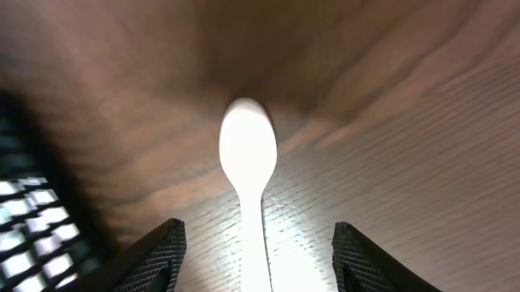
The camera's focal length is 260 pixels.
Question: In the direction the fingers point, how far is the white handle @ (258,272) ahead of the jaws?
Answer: About 2.0 inches, forward only.

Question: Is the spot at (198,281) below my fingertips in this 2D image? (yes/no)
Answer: Yes.

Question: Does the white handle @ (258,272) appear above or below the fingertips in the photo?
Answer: In the photo, the white handle @ (258,272) is below the fingertips.

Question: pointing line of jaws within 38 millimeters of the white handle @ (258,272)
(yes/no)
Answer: No

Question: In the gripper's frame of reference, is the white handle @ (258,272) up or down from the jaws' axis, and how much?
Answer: The gripper should go 3.1 inches down.

